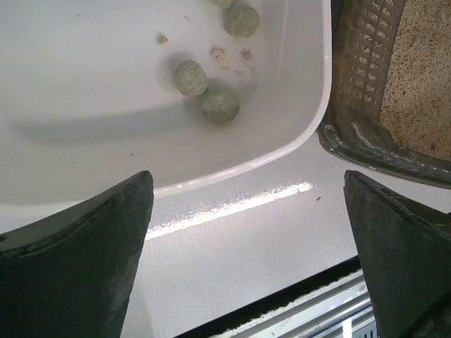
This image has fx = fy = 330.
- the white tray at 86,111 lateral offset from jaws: left 132 mm
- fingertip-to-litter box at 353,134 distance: 162 mm
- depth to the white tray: 262 mm
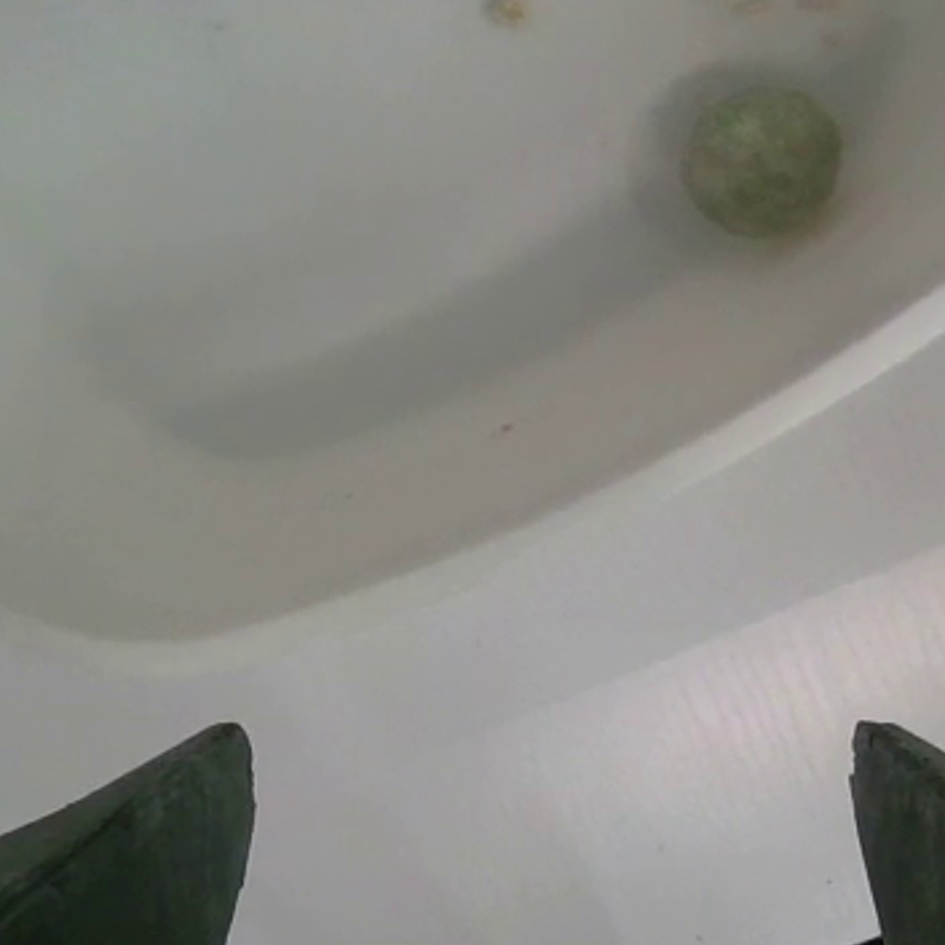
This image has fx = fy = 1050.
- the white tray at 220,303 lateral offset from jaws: left 84 mm
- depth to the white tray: 263 mm
